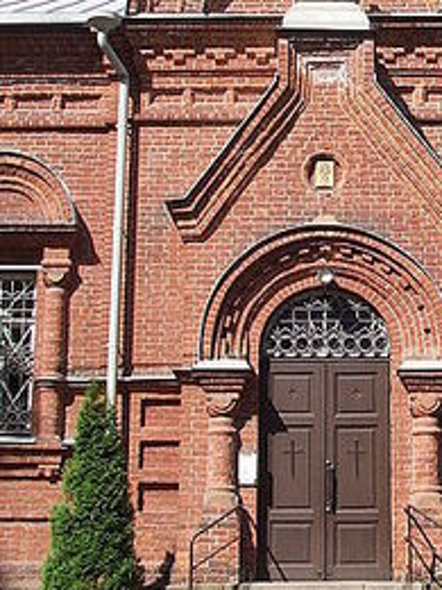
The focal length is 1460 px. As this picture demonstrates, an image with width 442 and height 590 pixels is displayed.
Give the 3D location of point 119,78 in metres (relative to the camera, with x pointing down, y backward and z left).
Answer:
(-2.28, -15.37, 1.08)

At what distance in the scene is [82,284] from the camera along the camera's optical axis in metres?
15.2

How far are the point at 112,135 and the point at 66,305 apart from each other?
1852mm

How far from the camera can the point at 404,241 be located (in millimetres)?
14017

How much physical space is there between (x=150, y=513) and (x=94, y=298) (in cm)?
225

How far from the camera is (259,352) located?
14.2 metres

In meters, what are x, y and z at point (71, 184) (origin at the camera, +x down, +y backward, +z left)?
(-1.16, -15.45, 1.57)

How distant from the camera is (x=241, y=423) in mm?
13991

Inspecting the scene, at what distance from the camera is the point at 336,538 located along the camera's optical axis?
45.9ft

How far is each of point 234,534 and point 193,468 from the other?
0.73m

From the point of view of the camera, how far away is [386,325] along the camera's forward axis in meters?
14.1

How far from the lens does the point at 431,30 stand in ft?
49.5

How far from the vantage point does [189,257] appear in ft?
46.5

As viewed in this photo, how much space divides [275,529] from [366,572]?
3.08 feet

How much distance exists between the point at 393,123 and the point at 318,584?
4.39 m

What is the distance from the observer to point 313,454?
46.3ft

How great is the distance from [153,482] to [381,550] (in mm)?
2360

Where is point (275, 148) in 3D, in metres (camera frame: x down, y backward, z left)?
(-1.43, -14.27, -0.53)
